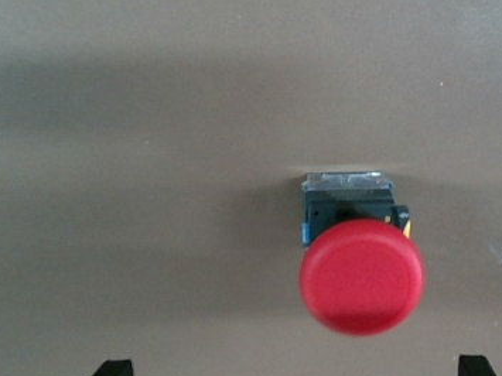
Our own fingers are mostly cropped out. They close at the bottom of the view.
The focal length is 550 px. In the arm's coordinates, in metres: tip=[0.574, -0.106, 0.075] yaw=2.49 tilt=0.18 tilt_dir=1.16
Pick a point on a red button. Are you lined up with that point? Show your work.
Red button: pixel (359, 273)
Spot straight below the gripper: (302, 253)
Offset right in the picture: about 0.019 m
Offset up in the picture: about 0.026 m (as if seen from straight overhead; perspective puts the point's pixel below the landing spot)
Picture right, in the arm's axes = (cos(yaw), sin(yaw)) = (cos(2.49), sin(2.49)) = (-0.795, 0.606)
Picture up, in the arm's axes = (-sin(yaw), cos(yaw)) = (-0.606, -0.795)
Move = offset right * picture right + offset up * picture up = 0.019 * (-0.795, 0.606) + 0.026 * (-0.606, -0.795) = (-0.031, -0.009) m
Target = tip + move = (0.574, -0.106) + (-0.031, -0.009) = (0.543, -0.115) m
Length of the move = sqrt((-0.031)^2 + (-0.009)^2) = 0.032 m
Lined up (within 0.02 m)? 0.032 >= 0.02, so no
